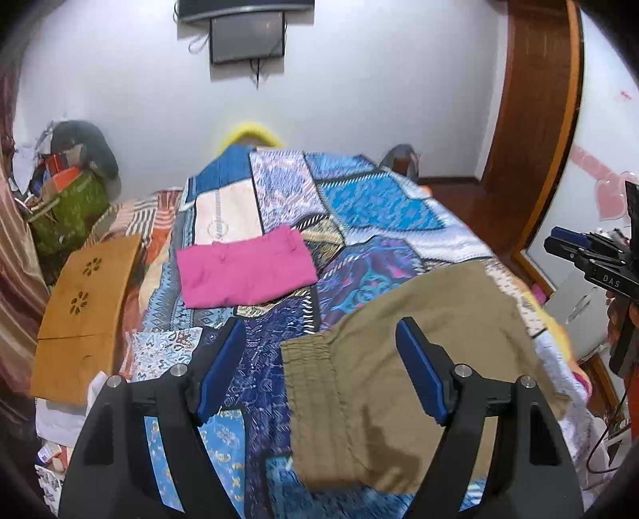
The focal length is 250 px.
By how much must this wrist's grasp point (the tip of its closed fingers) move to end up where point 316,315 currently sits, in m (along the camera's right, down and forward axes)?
(-0.005, 0.044, 0.198)

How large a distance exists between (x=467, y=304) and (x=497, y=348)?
3.31 inches

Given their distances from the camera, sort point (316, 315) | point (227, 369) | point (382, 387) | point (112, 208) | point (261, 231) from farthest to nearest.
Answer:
1. point (112, 208)
2. point (261, 231)
3. point (316, 315)
4. point (382, 387)
5. point (227, 369)

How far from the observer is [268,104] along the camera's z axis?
118.6 centimetres

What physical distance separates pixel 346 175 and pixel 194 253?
1.525 ft

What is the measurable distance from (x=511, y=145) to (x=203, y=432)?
2.557 m

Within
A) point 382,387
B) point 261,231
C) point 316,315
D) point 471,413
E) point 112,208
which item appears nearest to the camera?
point 471,413

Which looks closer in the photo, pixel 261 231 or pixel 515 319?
pixel 515 319

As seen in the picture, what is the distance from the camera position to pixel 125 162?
3.464ft

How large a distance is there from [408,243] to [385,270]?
0.344ft

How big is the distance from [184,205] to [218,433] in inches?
22.73

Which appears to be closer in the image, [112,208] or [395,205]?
[395,205]

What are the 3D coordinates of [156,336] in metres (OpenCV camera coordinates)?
(-0.254, 0.122, 0.306)

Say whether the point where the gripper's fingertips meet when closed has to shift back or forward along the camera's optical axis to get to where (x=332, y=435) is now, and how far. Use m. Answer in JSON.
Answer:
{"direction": "forward", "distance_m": 0.052}

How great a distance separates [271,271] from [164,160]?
1.261 meters

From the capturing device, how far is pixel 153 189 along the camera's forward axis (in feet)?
4.107

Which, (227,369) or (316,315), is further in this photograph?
(316,315)

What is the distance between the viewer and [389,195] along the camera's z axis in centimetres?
60.2

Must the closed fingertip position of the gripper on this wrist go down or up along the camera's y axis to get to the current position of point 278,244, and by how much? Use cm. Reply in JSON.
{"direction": "up", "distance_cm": 6.4}

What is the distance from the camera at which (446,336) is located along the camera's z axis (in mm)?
248

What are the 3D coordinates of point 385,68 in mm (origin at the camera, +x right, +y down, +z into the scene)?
(421, -1214, 1184)

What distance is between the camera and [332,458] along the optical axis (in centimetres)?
16.5

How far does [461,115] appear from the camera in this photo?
1.552 metres

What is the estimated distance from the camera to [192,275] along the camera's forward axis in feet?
1.477

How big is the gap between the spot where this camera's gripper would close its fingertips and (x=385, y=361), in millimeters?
139

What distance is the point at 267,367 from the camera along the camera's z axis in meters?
0.277

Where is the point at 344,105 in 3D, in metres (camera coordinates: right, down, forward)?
(0.155, -0.951, 1.316)
